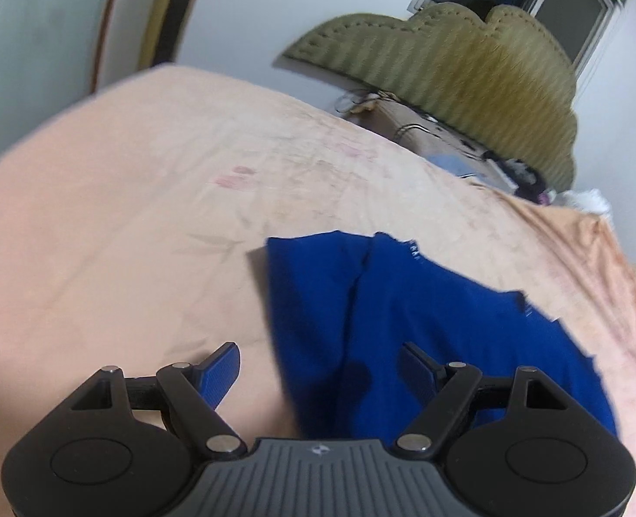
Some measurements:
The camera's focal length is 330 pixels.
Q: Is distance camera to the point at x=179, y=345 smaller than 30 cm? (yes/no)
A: Yes
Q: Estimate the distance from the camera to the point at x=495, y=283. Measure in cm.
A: About 37.0 cm
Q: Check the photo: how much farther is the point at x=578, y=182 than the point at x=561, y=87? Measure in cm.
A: About 57.1 cm
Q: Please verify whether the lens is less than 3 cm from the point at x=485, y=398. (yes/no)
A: No
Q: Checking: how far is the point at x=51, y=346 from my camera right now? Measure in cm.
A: About 12.0 cm
